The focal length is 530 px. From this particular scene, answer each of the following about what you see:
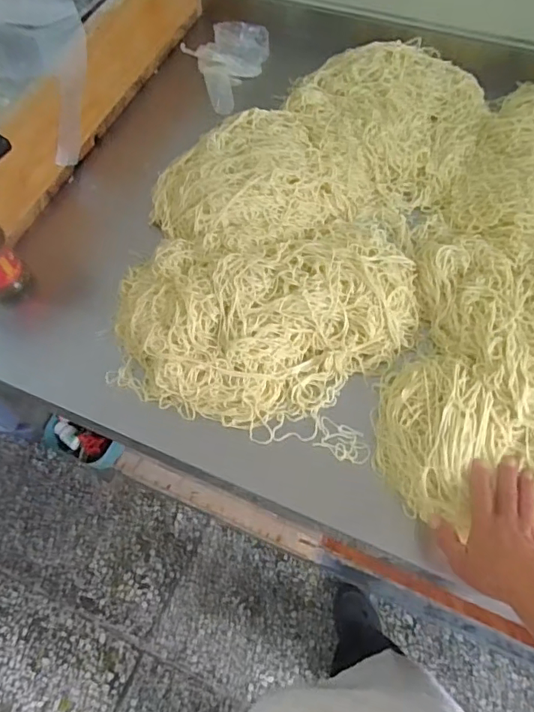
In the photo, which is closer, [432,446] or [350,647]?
[432,446]

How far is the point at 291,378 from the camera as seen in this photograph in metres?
0.67

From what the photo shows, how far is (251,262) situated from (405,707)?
1.711 ft

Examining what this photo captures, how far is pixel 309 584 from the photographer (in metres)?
1.27

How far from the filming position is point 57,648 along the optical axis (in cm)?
124.2

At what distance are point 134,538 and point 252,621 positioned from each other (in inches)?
14.02

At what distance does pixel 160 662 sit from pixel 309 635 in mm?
347

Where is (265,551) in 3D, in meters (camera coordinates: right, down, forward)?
(-0.005, 0.483, 1.308)

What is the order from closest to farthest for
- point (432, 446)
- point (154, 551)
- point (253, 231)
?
point (432, 446), point (253, 231), point (154, 551)

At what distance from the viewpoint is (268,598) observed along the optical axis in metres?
1.26

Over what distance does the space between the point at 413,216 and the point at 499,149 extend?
162 mm

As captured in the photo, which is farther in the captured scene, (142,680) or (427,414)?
(142,680)

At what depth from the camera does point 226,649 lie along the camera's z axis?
121.7cm

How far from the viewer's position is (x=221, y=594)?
1.27 metres

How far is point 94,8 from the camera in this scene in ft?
2.60

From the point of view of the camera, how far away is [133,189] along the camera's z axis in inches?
36.43

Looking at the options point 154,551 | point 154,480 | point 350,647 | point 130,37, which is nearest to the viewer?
point 130,37

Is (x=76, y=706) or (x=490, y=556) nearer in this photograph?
(x=490, y=556)

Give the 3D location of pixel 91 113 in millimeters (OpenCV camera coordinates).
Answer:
(-275, -381, 835)

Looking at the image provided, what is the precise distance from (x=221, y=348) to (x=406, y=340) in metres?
0.23

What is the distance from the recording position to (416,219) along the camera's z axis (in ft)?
2.53

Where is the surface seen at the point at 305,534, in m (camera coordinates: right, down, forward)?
(0.071, 0.331, 0.983)

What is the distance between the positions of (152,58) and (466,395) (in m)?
0.77
